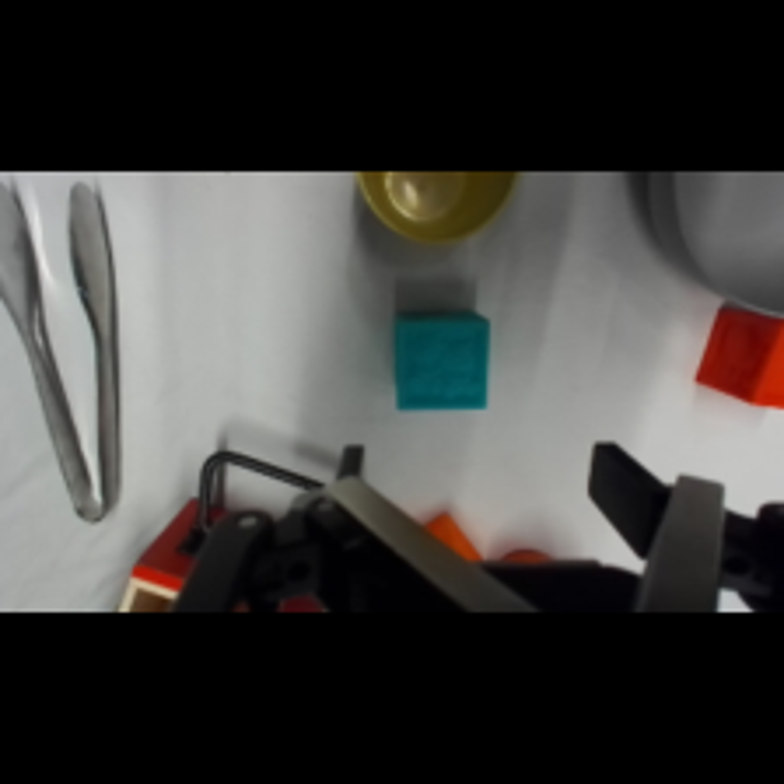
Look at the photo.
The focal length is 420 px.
From the lens, the yellow cup is about 27.5 centimetres away.
The blue cube is approximately 5.5 centimetres in width.
